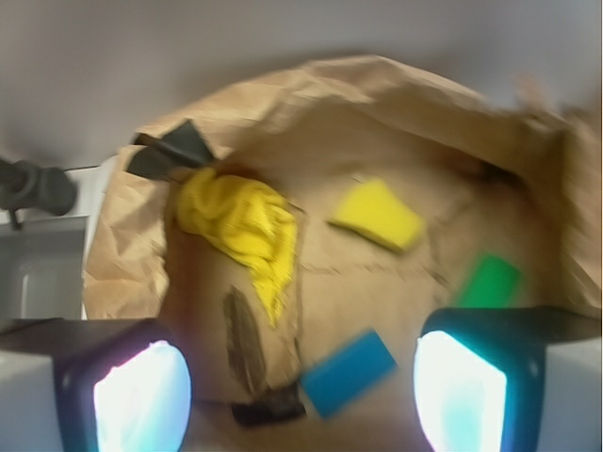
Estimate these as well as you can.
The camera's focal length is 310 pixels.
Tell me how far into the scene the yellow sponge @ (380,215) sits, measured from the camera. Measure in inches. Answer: I'd say 8.5 inches.
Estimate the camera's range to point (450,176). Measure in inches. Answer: Roughly 9.3 inches.
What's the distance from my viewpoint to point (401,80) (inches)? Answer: Somewhere near 6.2 inches.
